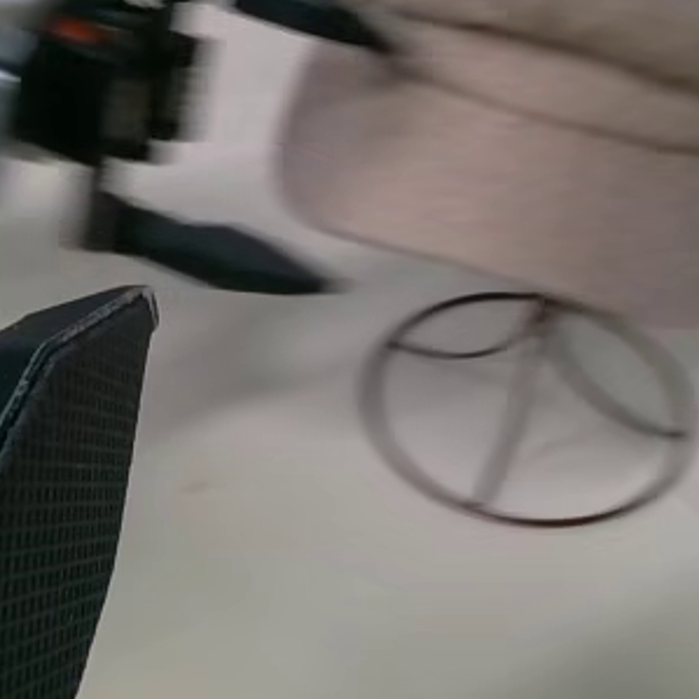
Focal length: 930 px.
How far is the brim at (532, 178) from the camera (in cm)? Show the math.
True size: about 5.2 cm
Edge pixels: (507, 279), (546, 123)
Size in pixels = sqrt((546 - 507)^2 + (279 - 123)^2) = 161 px
Depth = focal length * true size / size in pixels = 930 * 5.2 / 161 = 30.0 cm
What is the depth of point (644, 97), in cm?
29.1
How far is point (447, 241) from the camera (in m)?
0.306
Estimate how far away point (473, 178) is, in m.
0.304
